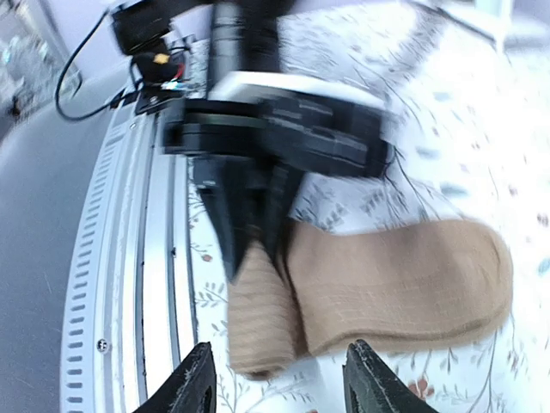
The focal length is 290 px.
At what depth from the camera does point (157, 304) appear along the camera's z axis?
192 mm

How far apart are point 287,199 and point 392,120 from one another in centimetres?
16.7

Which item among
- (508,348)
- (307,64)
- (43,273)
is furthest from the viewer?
(307,64)

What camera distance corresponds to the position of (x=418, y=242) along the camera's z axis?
6.76 inches

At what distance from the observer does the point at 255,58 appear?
157mm

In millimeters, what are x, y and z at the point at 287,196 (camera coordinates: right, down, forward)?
(6, -4, 162)

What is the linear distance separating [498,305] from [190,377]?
0.563 ft

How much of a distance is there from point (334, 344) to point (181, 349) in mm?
98

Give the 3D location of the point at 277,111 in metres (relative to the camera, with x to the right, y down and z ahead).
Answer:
(0.000, -0.033, 0.100)

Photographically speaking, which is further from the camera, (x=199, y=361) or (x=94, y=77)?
(x=94, y=77)

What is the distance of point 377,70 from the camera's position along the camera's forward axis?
327 millimetres

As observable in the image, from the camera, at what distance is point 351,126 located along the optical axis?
7.7 cm

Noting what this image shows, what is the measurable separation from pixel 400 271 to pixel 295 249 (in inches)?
2.67

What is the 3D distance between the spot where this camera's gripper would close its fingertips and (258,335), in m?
0.05

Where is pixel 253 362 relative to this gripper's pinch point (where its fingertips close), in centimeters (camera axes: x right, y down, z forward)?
(-1.3, 2.4, 3.4)

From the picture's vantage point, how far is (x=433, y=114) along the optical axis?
0.856ft

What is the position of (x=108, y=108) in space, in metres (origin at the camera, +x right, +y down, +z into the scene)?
(-0.277, -0.158, 0.413)

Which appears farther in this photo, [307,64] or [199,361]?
[307,64]

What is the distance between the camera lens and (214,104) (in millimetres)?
136

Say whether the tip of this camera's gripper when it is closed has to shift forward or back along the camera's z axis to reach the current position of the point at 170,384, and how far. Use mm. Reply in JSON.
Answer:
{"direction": "back", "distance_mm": 29}

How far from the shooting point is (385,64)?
1.101 feet

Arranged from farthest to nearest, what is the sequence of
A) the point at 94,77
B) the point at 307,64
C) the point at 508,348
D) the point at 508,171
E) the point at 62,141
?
the point at 94,77 → the point at 62,141 → the point at 307,64 → the point at 508,171 → the point at 508,348

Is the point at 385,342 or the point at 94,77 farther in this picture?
the point at 94,77

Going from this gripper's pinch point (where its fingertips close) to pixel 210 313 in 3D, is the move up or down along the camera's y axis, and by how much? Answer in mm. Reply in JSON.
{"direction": "down", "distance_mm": 20}

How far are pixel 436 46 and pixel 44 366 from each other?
603 mm

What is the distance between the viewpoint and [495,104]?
0.26 meters

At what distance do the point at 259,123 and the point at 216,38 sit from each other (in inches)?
2.77
